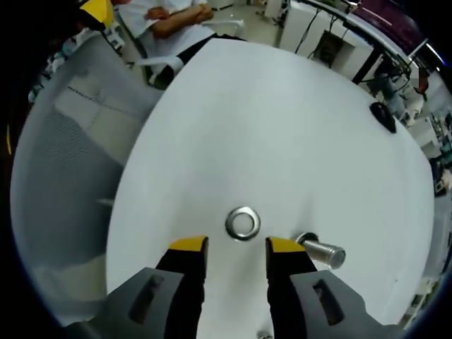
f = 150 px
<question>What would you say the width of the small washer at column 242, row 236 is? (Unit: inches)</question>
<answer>1.4 in</answer>
